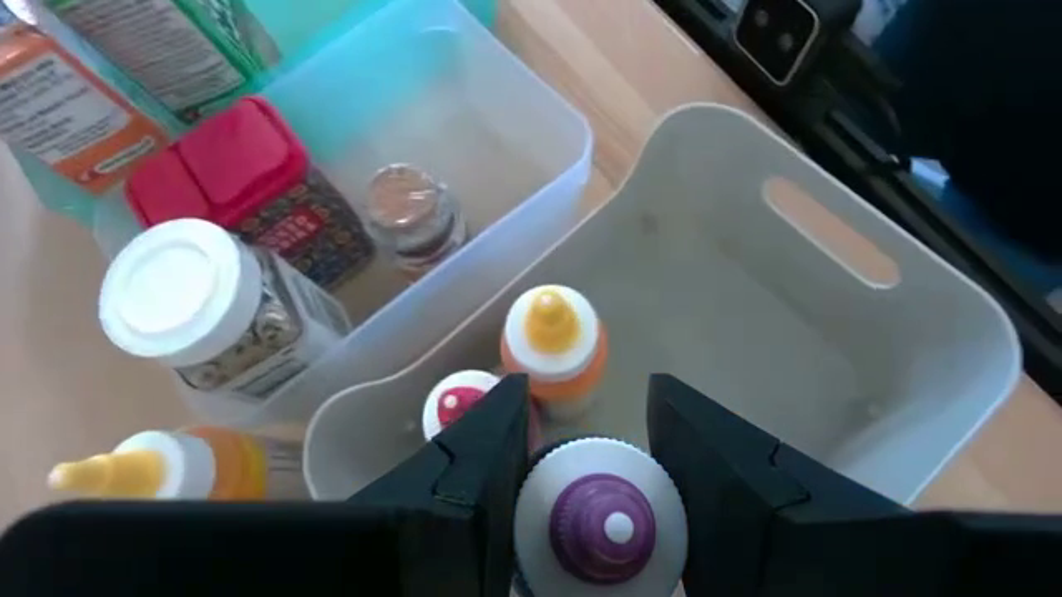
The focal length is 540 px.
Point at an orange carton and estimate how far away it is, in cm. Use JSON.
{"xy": [60, 115], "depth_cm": 20.2}
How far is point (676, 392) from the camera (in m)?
0.096
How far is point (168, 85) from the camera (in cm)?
22.9
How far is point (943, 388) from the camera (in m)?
0.175
